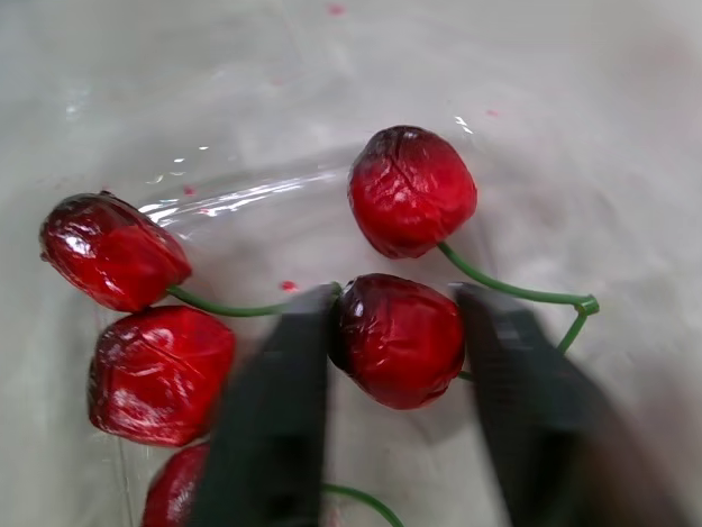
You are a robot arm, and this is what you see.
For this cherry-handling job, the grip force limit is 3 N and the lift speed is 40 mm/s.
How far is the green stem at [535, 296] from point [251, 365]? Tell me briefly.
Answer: Straight line: 0.073 meters.
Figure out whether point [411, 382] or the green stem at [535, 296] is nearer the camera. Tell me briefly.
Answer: Point [411, 382] is closer.
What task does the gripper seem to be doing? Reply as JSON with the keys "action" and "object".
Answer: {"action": "grasping", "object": "cherry"}
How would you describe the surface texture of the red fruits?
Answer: Glossy and wrinkled
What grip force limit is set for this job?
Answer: The grip force limit is 3 N.
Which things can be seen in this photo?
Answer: Red cherries, green stems, dark gripper fingers, clear plastic
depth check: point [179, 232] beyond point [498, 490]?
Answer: yes
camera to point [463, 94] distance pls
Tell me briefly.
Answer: Somewhere near 0.127 meters.
